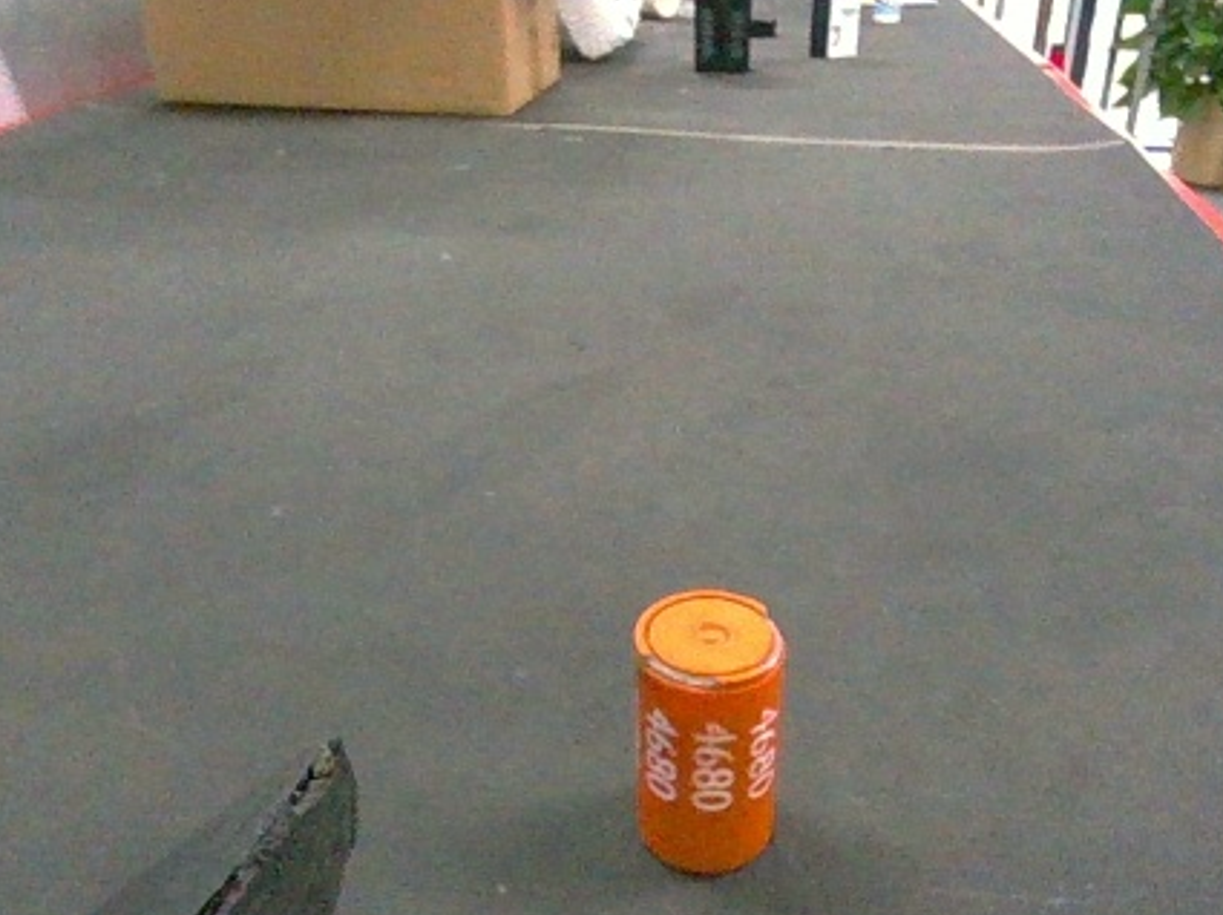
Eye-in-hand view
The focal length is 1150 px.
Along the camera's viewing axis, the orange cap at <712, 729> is 33.5 cm out.
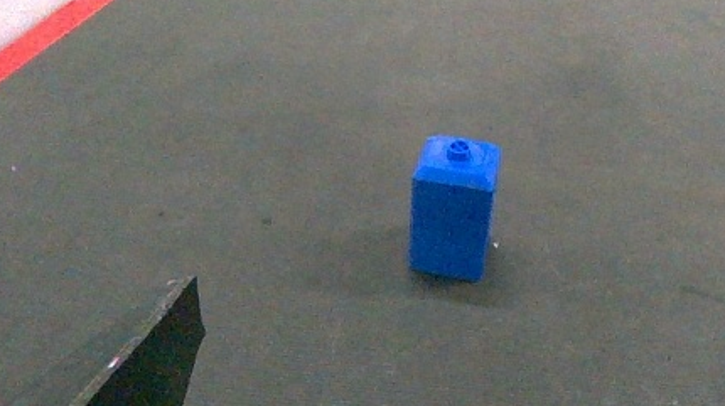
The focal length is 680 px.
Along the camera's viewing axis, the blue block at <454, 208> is 38.2 cm out.
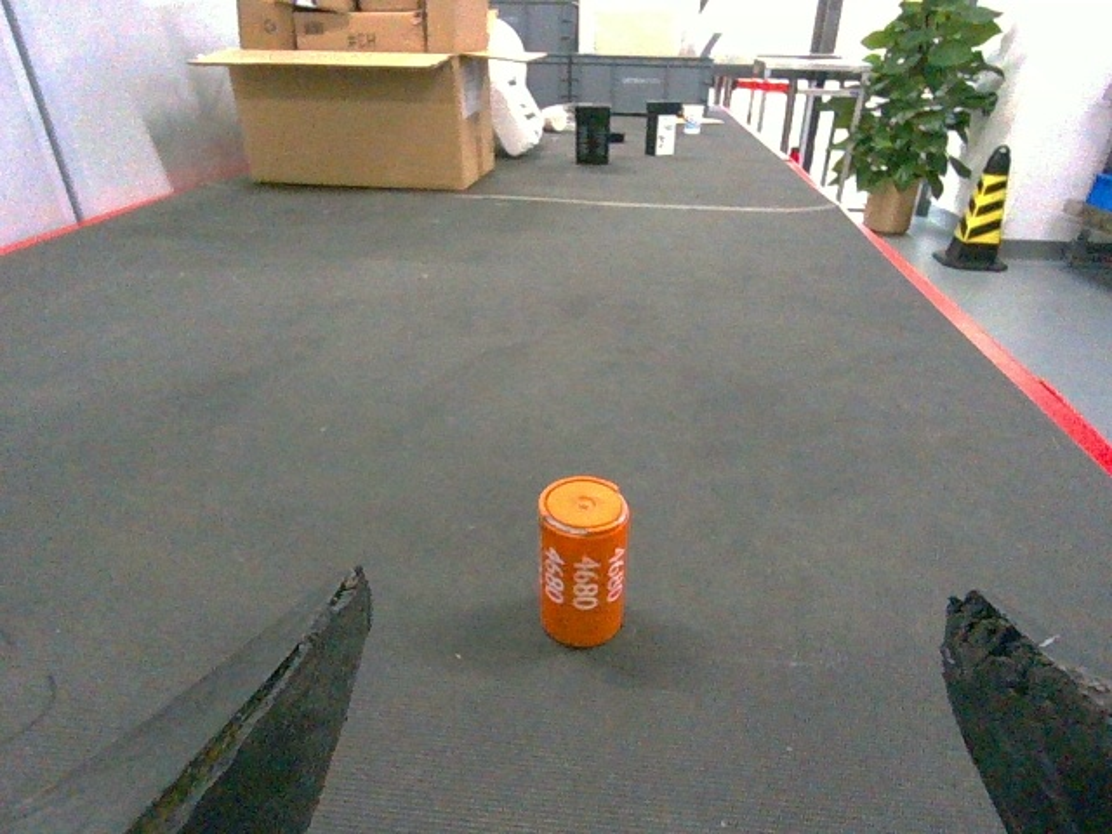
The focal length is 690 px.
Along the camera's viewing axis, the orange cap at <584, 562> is 33.5 cm out.
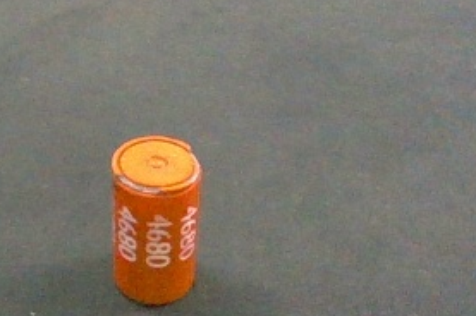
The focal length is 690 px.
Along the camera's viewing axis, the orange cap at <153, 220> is 33.6 cm out.
